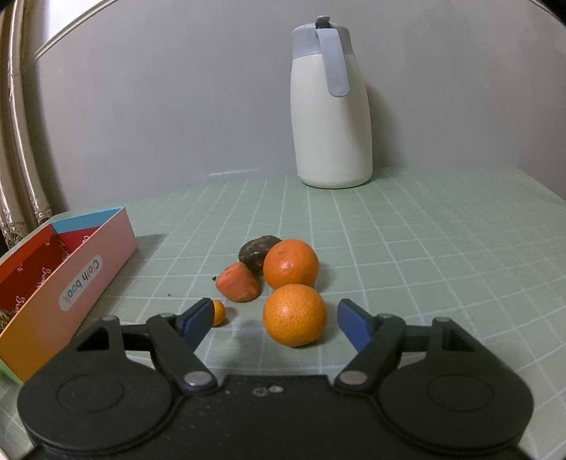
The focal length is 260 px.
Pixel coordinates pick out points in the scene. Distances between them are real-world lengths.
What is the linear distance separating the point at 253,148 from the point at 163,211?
0.222m

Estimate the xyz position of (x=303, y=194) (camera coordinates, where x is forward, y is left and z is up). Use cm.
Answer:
(40.3, -4.0, 7.2)

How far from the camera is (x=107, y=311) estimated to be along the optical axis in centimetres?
20.7

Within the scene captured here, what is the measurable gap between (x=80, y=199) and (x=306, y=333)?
78.6 centimetres

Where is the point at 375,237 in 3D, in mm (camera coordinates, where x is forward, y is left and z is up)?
(265, -103, 3)

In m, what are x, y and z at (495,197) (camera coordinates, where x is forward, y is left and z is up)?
(0.315, -0.354, 0.070)

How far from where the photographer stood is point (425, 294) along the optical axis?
0.592 feet

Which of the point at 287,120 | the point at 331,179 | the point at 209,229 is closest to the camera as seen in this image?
the point at 209,229

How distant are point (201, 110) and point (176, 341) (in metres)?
0.525

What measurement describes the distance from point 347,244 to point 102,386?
24.4 cm

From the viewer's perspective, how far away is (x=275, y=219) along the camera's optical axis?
33.6 centimetres

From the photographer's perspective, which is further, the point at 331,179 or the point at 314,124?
the point at 331,179

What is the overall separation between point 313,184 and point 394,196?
0.130 m

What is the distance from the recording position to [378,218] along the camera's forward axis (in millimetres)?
302

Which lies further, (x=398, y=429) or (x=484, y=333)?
(x=484, y=333)

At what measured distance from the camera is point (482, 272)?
0.603ft

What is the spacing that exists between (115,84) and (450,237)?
715 mm

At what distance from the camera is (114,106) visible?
1.585 feet

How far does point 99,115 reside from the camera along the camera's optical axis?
49.5cm

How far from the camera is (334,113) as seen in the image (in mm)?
338

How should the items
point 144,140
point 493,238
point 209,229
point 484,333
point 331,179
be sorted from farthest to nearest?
point 144,140, point 331,179, point 209,229, point 493,238, point 484,333

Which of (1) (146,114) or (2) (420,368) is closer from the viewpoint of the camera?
(2) (420,368)

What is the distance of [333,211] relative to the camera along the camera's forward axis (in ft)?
1.092
